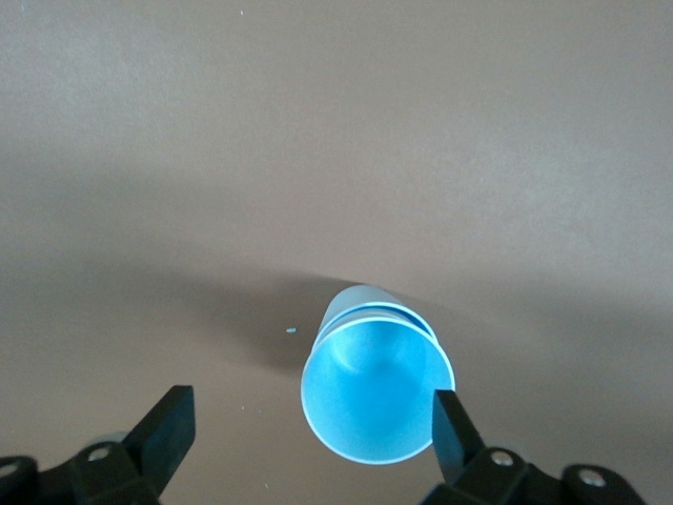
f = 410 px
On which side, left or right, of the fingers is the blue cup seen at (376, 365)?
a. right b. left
a. right

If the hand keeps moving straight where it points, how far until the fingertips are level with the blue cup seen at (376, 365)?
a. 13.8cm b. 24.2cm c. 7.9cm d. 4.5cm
a. 13.8cm

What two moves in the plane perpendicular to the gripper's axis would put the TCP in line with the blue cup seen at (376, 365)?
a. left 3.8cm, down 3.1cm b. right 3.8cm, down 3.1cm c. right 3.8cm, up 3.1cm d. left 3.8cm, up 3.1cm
b. right 3.8cm, down 3.1cm

